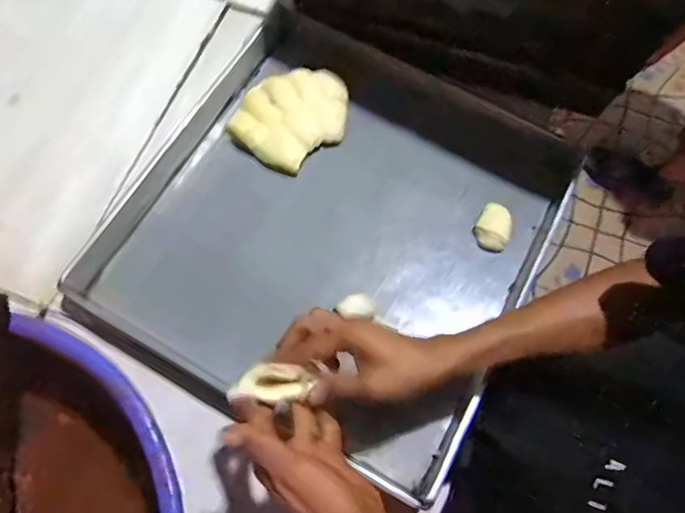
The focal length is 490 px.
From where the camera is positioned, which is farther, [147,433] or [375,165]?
[375,165]

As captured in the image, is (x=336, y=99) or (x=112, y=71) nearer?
(x=336, y=99)

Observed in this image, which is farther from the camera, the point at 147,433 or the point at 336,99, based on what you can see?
the point at 336,99

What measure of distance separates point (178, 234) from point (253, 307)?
13.5cm

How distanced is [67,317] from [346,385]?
1.236ft

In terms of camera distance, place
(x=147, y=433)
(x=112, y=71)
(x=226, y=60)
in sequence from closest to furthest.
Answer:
(x=147, y=433), (x=226, y=60), (x=112, y=71)

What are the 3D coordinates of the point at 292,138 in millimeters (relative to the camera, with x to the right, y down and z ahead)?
(-65, -154, 645)

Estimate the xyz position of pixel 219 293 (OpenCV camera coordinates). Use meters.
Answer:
(-0.150, 0.045, 0.608)

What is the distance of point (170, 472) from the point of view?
1.285 ft

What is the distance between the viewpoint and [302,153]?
0.64 metres

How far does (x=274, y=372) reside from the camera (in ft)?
1.37

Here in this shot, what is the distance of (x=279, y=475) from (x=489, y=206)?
42.5 centimetres

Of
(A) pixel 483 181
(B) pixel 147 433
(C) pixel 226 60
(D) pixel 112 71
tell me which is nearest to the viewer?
(B) pixel 147 433

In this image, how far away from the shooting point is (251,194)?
639 mm

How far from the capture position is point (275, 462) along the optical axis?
318mm

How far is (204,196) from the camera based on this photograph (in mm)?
639

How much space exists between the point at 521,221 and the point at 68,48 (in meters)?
0.72

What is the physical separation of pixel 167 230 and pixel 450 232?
358 millimetres

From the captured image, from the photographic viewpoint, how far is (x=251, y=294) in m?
0.61

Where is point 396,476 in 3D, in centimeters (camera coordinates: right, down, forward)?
(5.6, 22.9, 50.9)

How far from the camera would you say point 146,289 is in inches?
23.54

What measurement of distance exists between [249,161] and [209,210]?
0.278 feet

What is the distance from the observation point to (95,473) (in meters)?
0.52
